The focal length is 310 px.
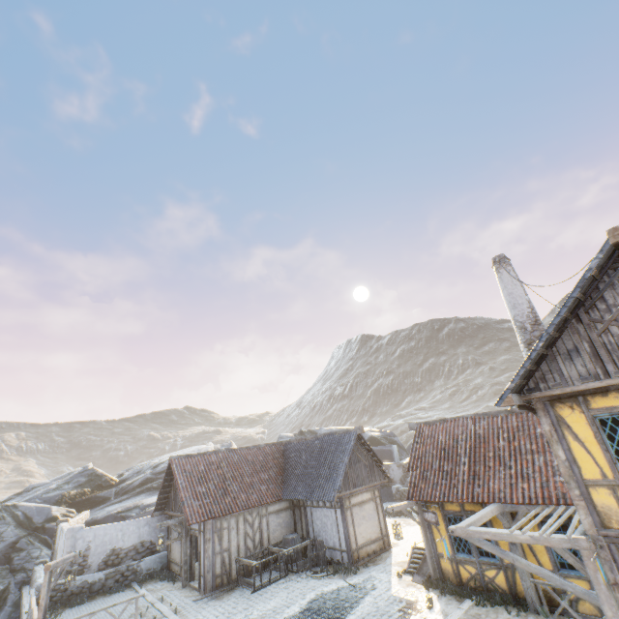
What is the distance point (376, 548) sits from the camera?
1581 centimetres

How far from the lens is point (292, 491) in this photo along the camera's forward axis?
17.6 meters

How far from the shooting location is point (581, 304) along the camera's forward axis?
7.34 metres

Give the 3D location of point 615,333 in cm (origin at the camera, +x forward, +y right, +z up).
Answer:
(685, 678, -52)

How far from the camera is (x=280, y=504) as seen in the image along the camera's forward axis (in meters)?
17.7

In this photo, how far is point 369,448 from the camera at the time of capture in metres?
17.8

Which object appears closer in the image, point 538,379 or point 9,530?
point 538,379

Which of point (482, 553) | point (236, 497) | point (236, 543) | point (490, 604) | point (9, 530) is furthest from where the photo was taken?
point (9, 530)

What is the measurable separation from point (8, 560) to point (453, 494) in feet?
92.6

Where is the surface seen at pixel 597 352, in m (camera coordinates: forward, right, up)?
(7.03, 6.54, -0.98)

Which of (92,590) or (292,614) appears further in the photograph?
(92,590)

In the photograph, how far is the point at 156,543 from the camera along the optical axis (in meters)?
18.4

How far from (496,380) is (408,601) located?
73.5 metres

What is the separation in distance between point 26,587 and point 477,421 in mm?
27920

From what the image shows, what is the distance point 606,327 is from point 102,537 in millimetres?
24474

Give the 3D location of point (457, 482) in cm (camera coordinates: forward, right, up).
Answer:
(1189, 570, -663)

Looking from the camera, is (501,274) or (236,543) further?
(236,543)

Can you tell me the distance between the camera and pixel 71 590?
51.5ft

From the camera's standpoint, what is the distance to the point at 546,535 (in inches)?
289

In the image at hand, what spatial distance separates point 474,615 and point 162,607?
41.0ft

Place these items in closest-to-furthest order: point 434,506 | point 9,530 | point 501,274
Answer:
1. point 434,506
2. point 501,274
3. point 9,530

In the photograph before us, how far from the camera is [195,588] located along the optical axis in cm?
1479

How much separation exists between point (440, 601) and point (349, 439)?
297 inches
